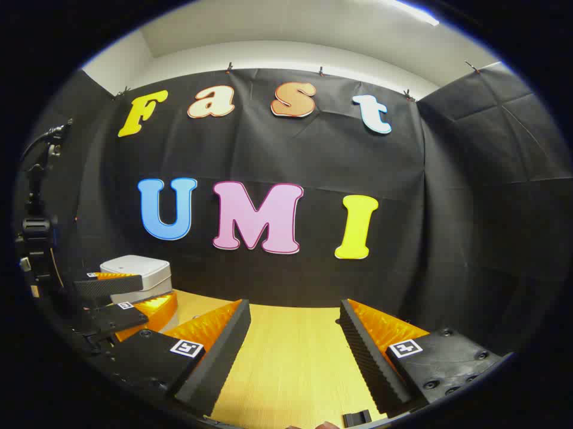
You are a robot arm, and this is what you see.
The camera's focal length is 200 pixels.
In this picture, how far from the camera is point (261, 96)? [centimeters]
83.2 centimeters
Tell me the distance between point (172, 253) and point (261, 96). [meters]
1.048 meters
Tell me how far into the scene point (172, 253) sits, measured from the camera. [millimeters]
838 millimeters
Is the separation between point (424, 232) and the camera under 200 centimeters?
yep
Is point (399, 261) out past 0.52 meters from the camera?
yep
